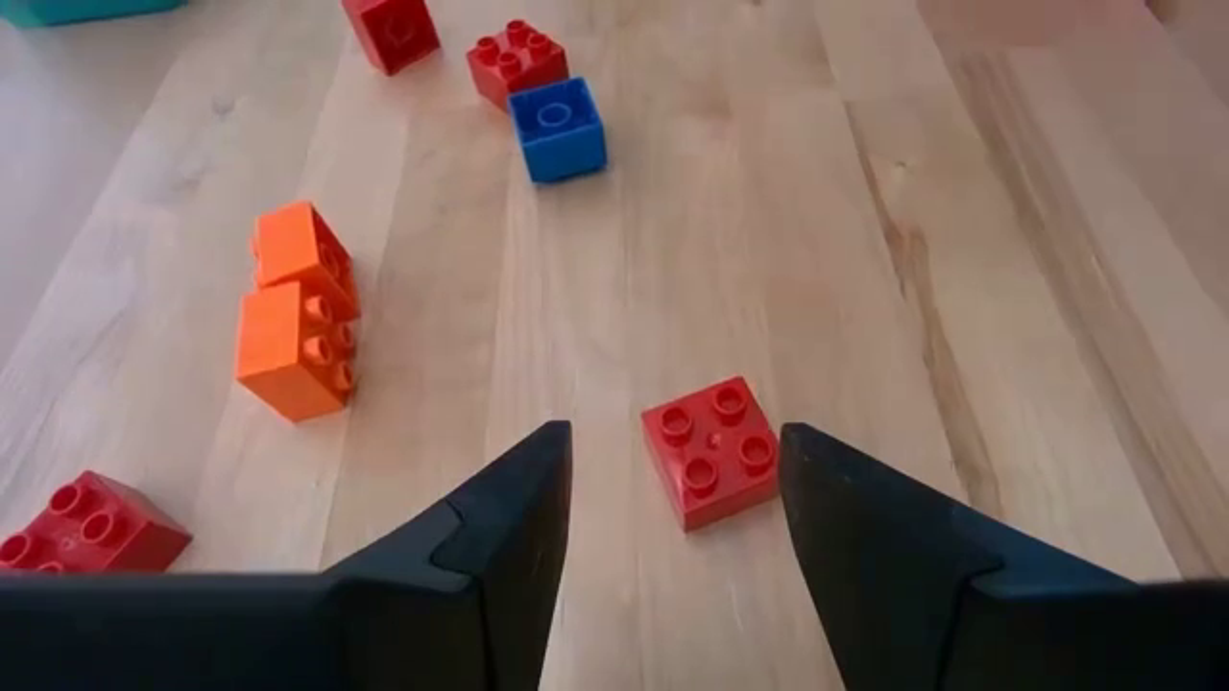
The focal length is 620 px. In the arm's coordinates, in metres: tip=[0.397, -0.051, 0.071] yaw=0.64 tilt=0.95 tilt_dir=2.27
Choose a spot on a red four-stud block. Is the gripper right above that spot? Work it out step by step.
Red four-stud block: at (711, 452)
Going straight down, the gripper lands at: (678, 572)
Gap right in the image ≈ 0.010 m
Gap up in the image ≈ 0.026 m
Image right, in the arm's axes = (cos(yaw), sin(yaw)) = (cos(0.64), sin(0.64)) = (0.802, 0.597)
Image up, in the arm's axes = (-sin(yaw), cos(yaw)) = (-0.597, 0.802)
Move = gap right * image right + gap up * image up = 0.010 * (0.802, 0.597) + 0.026 * (-0.597, 0.802) = (-0.008, 0.027) m
New position = tip + move = (0.397, -0.051) + (-0.008, 0.027) = (0.389, -0.024) m
Distance to move = sqrt((-0.008)^2 + 0.027^2) = 0.028 m
Lined up (within 0.02 m)? 0.028 >= 0.02, so no
